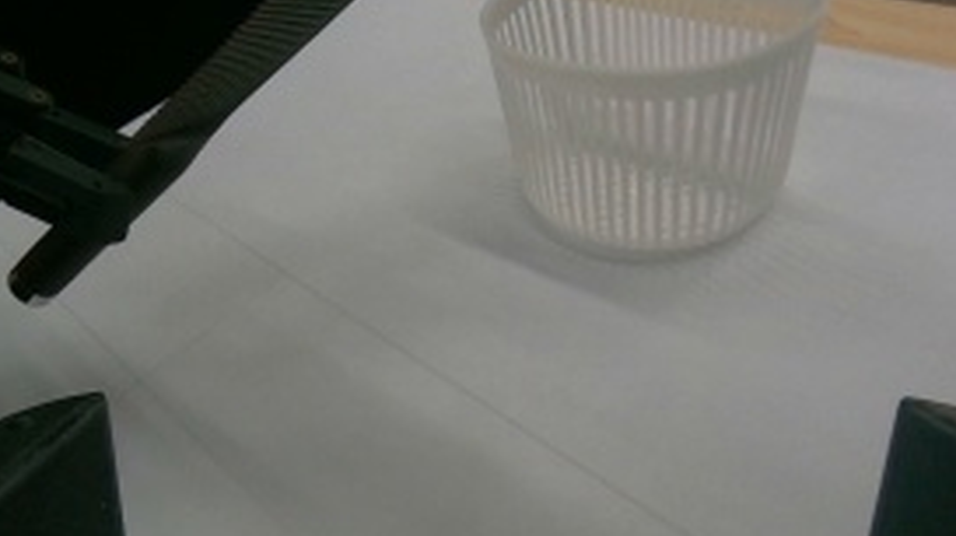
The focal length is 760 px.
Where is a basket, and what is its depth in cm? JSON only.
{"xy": [649, 50], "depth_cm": 36.6}
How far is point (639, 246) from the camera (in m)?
0.340
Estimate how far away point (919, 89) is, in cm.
37.9
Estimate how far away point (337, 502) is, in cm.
30.1
